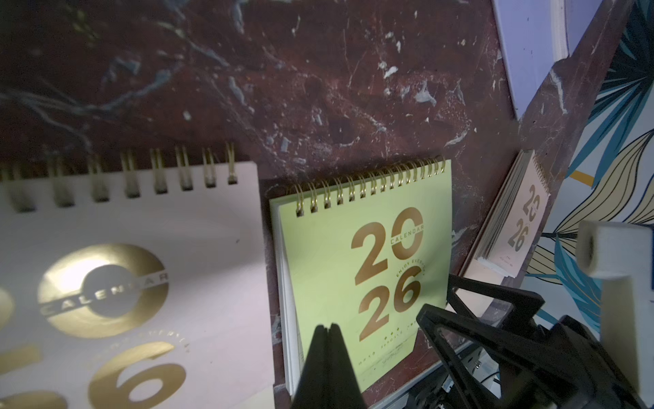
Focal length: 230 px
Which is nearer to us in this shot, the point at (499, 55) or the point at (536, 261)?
the point at (499, 55)

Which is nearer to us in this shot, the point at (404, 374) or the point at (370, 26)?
the point at (370, 26)

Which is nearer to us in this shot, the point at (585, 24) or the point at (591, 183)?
the point at (585, 24)

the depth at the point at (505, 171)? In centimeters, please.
28 cm

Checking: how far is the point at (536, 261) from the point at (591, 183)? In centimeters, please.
18 cm

